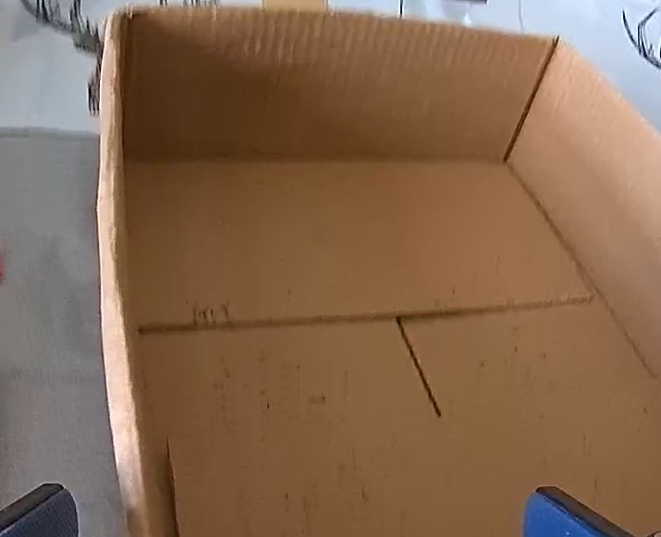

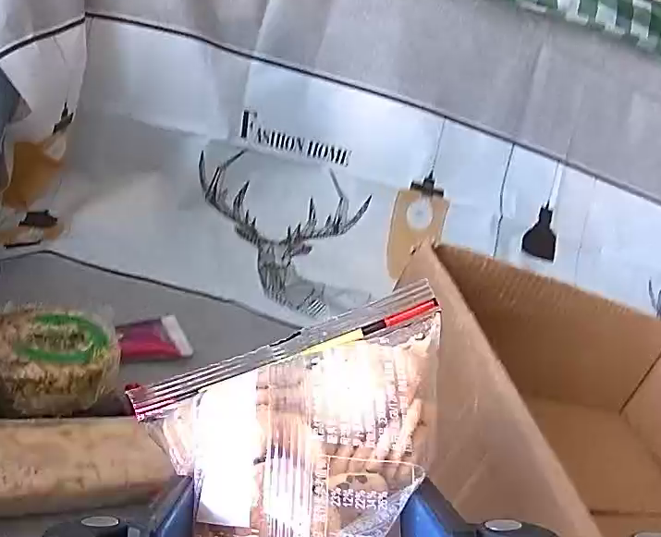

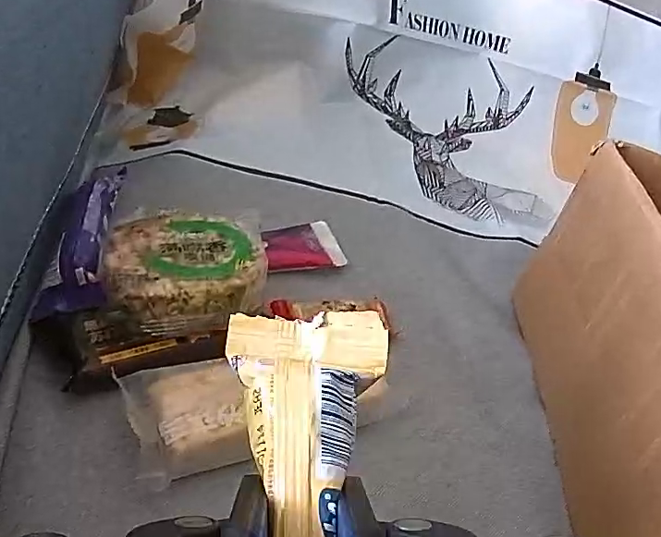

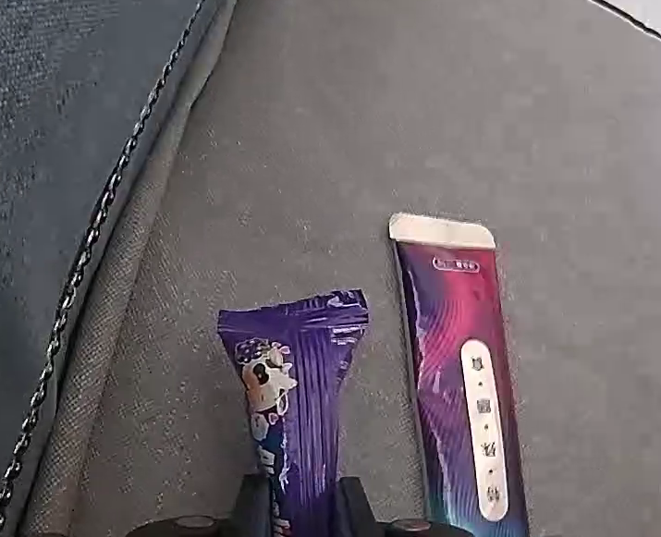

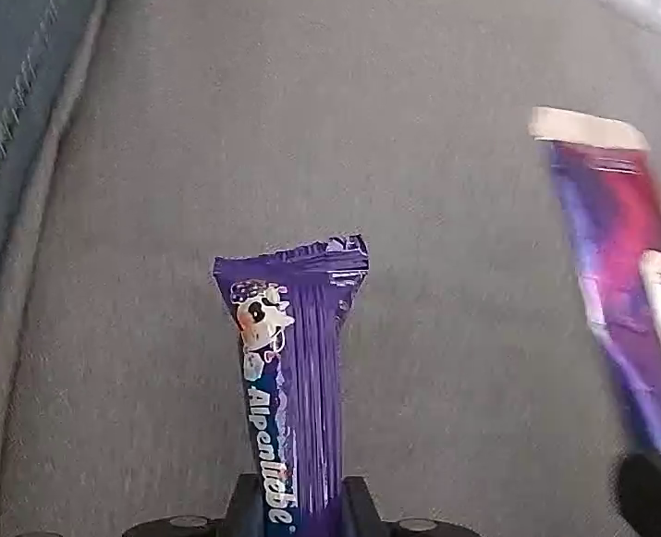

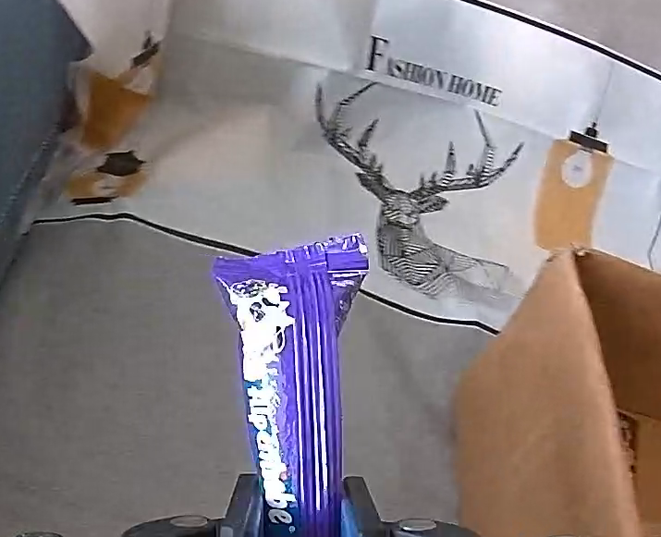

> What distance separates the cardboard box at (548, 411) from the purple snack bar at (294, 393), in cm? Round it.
20 cm
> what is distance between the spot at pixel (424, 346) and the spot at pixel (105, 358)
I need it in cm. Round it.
20 cm
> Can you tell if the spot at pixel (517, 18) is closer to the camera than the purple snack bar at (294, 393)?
nope
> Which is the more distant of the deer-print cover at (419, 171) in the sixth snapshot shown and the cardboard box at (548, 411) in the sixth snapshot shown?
the deer-print cover
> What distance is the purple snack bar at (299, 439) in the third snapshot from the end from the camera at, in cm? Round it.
13 cm
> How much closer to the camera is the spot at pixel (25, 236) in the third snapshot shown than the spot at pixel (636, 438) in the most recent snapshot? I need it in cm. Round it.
11 cm
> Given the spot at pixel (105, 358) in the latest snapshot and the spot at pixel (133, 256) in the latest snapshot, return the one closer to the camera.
the spot at pixel (105, 358) in the latest snapshot
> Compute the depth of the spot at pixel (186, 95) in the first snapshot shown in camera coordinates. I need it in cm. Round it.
37 cm
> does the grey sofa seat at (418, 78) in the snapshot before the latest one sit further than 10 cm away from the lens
yep
